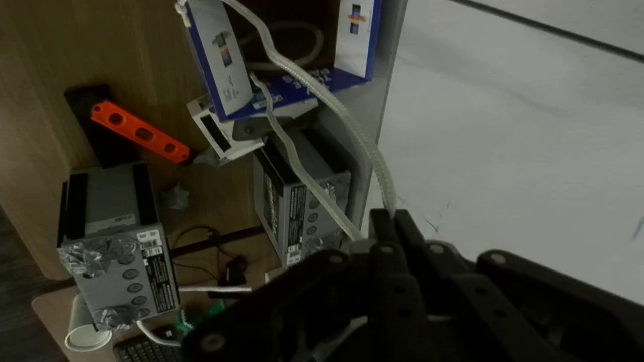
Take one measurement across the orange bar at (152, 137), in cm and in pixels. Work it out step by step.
Real size ≈ 19.0 cm
Edges: (92, 106), (188, 156)
Apparent size = √((188 - 92)² + (156 - 106)²) = 108 px
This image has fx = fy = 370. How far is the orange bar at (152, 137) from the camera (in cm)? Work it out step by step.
Distance from the camera = focal length × real size / apparent size = 370 × 19.0 / 108 = 65.1 cm
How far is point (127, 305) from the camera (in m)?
0.67
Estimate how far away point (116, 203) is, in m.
0.63
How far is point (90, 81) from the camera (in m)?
0.62
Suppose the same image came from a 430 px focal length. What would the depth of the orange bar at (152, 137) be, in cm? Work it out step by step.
Distance from the camera = focal length × real size / apparent size = 430 × 19.0 / 108 = 75.6 cm
